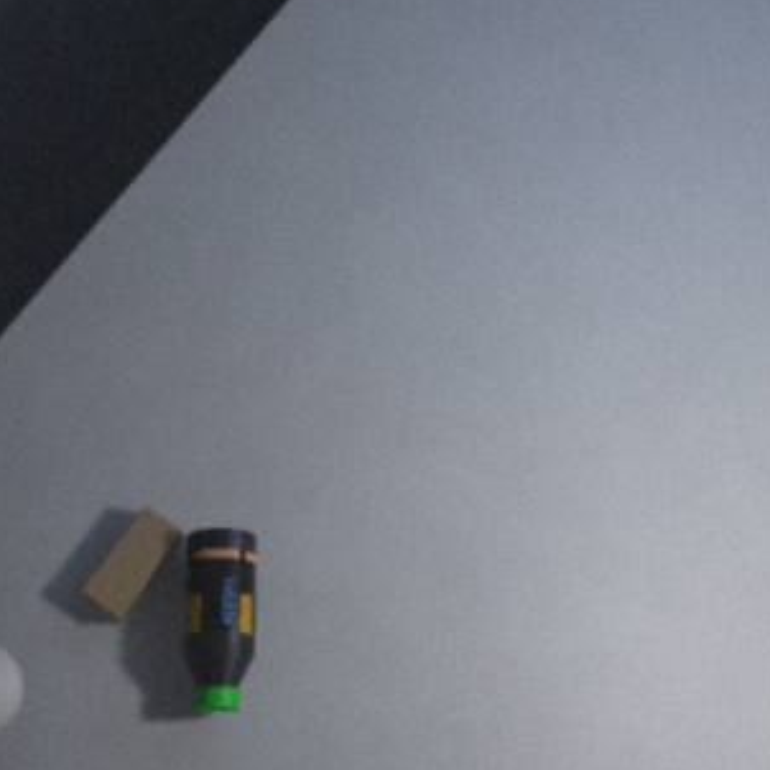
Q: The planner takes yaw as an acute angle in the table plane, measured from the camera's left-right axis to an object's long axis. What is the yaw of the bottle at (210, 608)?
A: 89 degrees.
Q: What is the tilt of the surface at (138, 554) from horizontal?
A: 0 degrees.
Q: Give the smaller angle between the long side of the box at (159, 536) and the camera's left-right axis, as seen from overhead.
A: 57 degrees.
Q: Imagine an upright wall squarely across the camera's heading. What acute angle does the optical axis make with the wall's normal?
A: 67 degrees.
